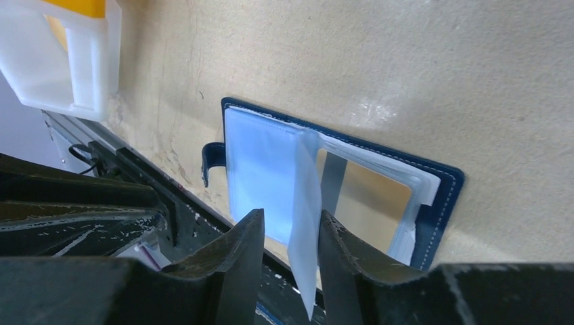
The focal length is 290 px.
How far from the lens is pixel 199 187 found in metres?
0.289

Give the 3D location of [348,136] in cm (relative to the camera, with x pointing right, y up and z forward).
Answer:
(3.1, 1.6, 16.0)

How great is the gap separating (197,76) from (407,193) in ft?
0.562

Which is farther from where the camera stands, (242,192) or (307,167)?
(242,192)

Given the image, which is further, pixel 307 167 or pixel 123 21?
pixel 123 21

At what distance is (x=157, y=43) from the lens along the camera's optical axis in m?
0.240

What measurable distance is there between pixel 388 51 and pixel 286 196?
0.109 metres

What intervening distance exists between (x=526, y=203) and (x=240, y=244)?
117 mm

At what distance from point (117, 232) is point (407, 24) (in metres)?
0.176

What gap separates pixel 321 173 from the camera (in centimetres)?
17.2

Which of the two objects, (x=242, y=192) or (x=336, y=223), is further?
(x=242, y=192)

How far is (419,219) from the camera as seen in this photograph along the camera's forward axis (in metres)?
0.148

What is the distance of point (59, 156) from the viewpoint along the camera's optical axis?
22.66 inches

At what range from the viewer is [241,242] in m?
0.095

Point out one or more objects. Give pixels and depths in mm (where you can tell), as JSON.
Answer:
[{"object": "orange-yellow credit card", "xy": [376, 200], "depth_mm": 156}, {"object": "white bin", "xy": [67, 60]}]

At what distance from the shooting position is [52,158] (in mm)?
567

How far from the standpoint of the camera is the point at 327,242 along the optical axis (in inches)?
4.06

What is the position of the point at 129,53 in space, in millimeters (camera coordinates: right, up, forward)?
(-153, 106, 273)
